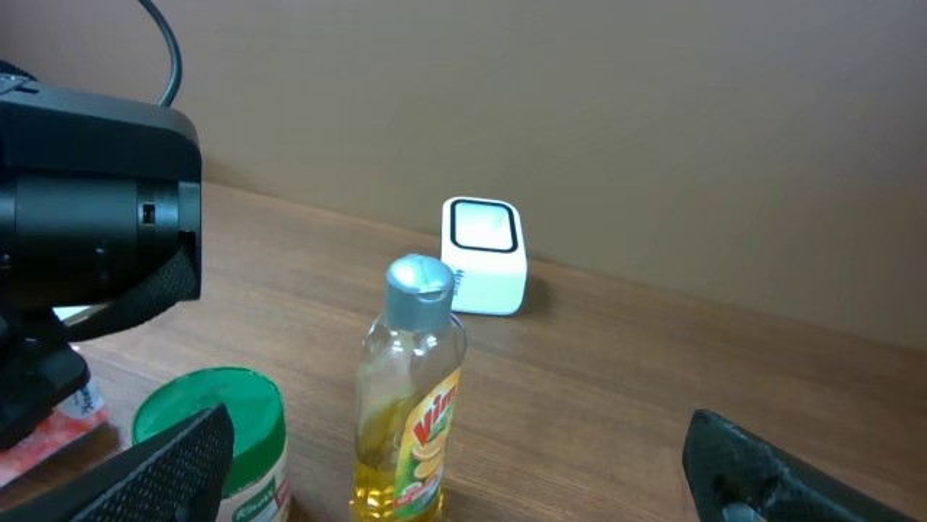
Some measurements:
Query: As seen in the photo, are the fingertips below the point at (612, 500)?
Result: no
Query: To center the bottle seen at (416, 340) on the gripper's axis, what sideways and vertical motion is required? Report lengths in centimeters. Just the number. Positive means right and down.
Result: -2.0, 4.9
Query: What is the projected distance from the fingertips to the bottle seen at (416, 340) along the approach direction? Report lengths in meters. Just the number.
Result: 0.104
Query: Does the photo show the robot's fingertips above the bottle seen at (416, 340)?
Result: no
